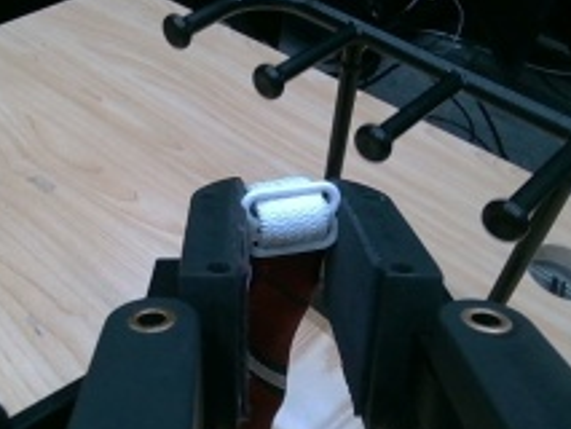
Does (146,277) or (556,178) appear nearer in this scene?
(556,178)

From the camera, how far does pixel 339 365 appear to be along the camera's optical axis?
0.323 metres

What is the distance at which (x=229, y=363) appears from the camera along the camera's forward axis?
0.078 metres

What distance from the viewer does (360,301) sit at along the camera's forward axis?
8.5 cm

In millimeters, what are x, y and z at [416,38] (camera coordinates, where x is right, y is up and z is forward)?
(418, 566, 1907)

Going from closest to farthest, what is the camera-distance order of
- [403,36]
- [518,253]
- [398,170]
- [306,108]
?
[518,253] < [398,170] < [306,108] < [403,36]

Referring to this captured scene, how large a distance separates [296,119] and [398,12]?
145.2 centimetres

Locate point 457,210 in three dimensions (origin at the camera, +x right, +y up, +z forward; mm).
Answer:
(125, 3, 439)

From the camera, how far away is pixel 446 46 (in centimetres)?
188.8

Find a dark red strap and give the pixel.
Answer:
[280, 317]

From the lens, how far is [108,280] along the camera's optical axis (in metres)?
0.359

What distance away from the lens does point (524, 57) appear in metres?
1.599

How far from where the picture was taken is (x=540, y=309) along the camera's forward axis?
380 millimetres

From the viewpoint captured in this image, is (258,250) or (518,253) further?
(518,253)

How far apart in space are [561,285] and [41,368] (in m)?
0.338

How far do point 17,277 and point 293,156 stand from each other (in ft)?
0.730

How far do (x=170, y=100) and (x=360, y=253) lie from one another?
0.443 metres

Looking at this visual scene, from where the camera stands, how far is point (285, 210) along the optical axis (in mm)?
100
